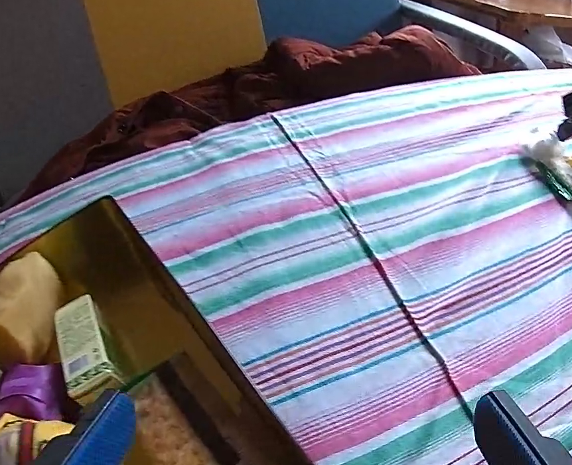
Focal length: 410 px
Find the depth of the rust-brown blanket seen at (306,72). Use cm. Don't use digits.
sixty-eight centimetres
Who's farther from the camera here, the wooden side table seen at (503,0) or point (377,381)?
the wooden side table seen at (503,0)
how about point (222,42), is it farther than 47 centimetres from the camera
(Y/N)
Y
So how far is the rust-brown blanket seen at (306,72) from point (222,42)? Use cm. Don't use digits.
thirty centimetres
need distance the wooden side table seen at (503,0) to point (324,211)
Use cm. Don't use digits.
one hundred three centimetres
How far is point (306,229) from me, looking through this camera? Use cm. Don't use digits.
thirty-one centimetres
